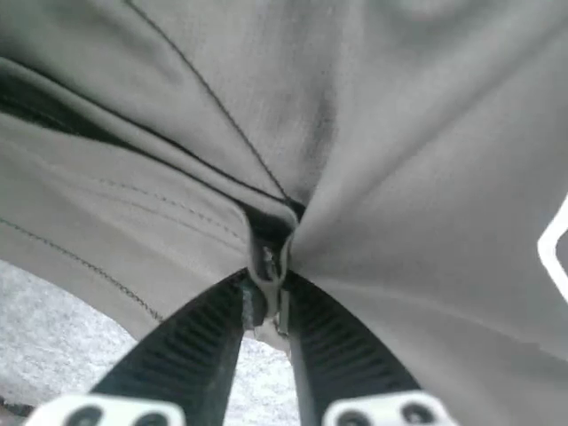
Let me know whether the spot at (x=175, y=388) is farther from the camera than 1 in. yep
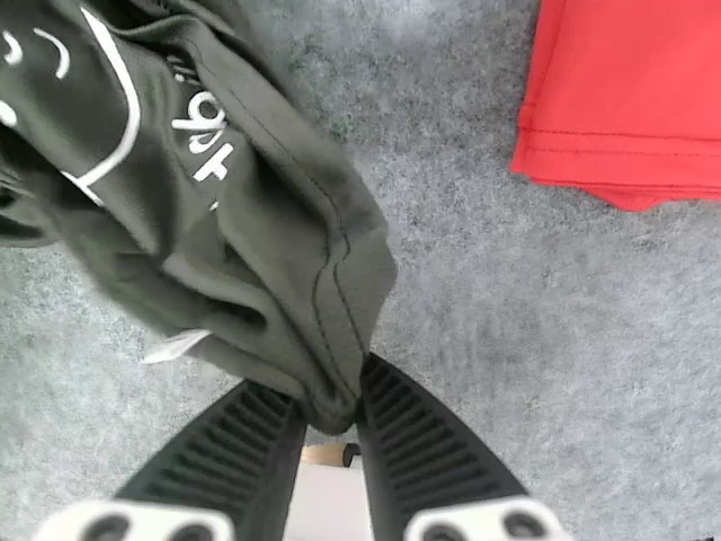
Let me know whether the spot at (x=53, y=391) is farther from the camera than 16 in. nope
